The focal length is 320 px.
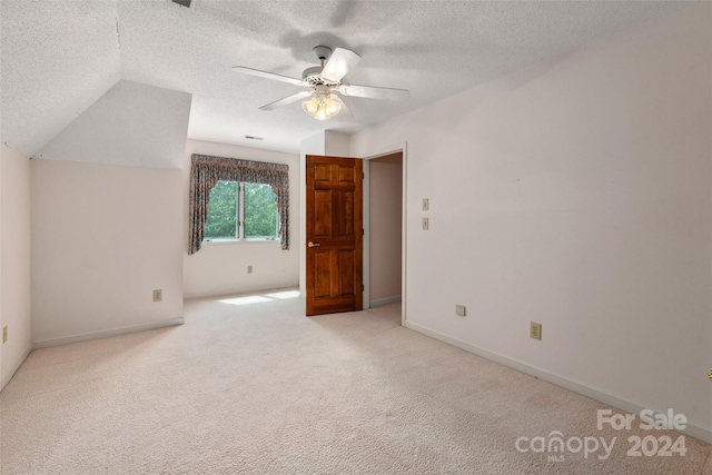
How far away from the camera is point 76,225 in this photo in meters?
3.17

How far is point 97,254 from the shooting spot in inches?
129

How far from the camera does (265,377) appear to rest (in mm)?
2467

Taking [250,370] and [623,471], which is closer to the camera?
[623,471]

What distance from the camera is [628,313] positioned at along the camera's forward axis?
2.05m

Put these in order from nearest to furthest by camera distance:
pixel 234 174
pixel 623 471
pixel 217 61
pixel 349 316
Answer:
1. pixel 623 471
2. pixel 217 61
3. pixel 349 316
4. pixel 234 174

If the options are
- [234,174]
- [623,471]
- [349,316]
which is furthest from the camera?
[234,174]

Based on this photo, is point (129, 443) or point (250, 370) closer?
point (129, 443)

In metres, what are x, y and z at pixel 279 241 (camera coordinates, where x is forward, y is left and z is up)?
(5.94, 1.40, -0.08)

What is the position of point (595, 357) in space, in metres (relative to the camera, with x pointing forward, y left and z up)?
(2.20, -1.63, -0.82)

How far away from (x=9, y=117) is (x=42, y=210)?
4.14 ft

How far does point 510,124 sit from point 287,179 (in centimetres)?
402

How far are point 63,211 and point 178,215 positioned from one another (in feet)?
3.20

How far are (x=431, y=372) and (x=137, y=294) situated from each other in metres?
3.13

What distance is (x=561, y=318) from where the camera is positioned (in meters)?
2.38

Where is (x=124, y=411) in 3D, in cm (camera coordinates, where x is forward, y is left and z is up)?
(202, 145, -108)

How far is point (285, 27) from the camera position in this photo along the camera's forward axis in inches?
79.9

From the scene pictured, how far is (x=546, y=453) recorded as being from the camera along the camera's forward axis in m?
1.68

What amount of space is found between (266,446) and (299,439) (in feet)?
0.57

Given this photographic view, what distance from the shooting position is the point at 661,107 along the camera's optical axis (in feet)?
6.29

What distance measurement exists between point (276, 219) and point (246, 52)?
3861mm

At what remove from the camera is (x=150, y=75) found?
269 centimetres
